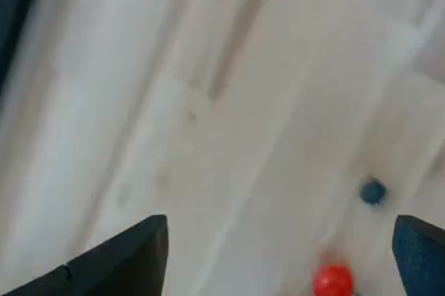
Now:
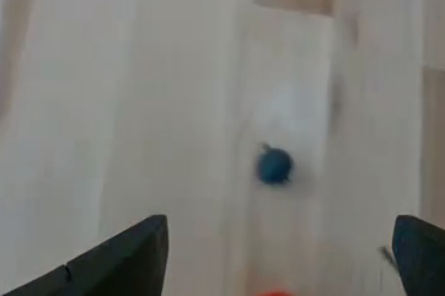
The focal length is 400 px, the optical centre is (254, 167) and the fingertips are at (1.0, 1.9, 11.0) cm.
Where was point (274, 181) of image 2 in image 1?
[368, 201]
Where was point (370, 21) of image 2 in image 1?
out of view
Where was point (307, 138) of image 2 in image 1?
[404, 180]
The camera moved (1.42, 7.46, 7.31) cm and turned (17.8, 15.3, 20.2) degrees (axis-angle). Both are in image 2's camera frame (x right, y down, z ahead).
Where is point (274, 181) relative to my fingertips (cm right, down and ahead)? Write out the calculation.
Same point in image 1: (368, 201)
Lens distortion: small
Corrected for the turn = (368, 201) rotated by (-17.8, -15.3, -20.2) degrees = (290, 302)
Parallax in y = 302 - 181 = 121 px
Pixels from centre = 302 - 167 = 135 px
Depth = (focal length * move down - pixels from centre * move ahead) / parallax = (400 * 7.46 - 135 * 7.31) / 121 = (2984 - 986.85) / 121 = 1997.15 / 121 = 16.5 cm
Right of the camera = (x - centre x) * depth / focal length = (274 - 254) * 16.5 / 400 = 0.8 cm
Down from the camera = (y - centre y) * depth / focal length = (181 - 167) * 16.5 / 400 = 0.6 cm
Offset = (right, down, depth) - fingertips = (0.8, 0.6, 16.5) - (1.0, 1.9, 11.0) = (-0.2, -1.3, 5.5) cm
Would closing now pinch that exact spot? no
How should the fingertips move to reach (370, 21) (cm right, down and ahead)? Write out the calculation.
Same point in image 1: out of view, so can't triangulate
Estimated depth: about 18.5 cm
Right of the camera = (x - centre x) * depth / focal length = (370 - 254) * 18.5 / 400 = 5.4 cm
Down from the camera = (y - centre y) * depth / focal length = (21 - 167) * 18.5 / 400 = -6.8 cm
Offset = (right, down, depth) - fingertips = (5.4, -6.8, 18.5) - (1.0, 1.9, 11.0) = (4.4, -8.7, 7.5) cm
Would closing now pinch that exact spot? no
